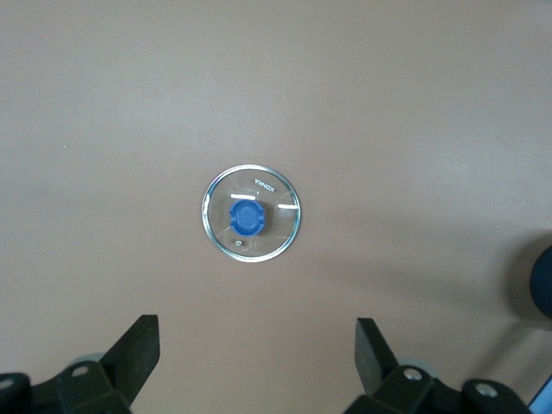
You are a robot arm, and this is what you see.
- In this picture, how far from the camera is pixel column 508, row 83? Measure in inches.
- around 21.0 inches
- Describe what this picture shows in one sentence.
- A round, clear, lid-like object with a blue knob in its middle sits on a plain beige surface, with black gripper fingers at the bottom and part of a dark blue object at the right edge.
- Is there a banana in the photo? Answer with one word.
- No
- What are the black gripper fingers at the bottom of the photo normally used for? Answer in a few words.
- Grasping and holding objects
